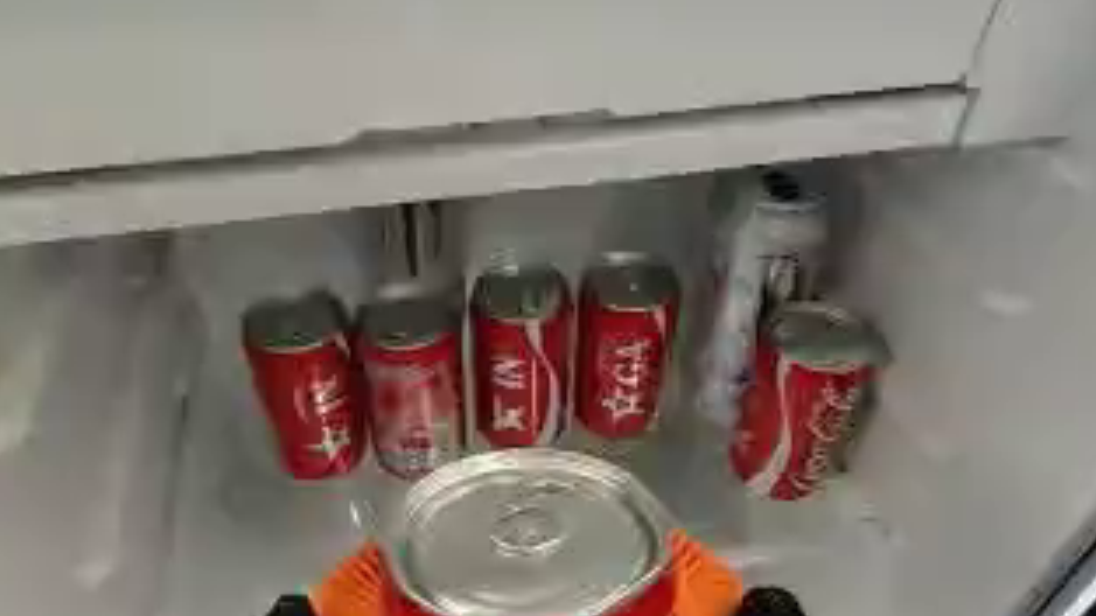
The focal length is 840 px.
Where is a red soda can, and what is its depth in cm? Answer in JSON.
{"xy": [821, 355], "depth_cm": 42.1}
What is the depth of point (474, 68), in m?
0.238
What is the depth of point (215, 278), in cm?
56.1
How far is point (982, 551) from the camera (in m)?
0.394
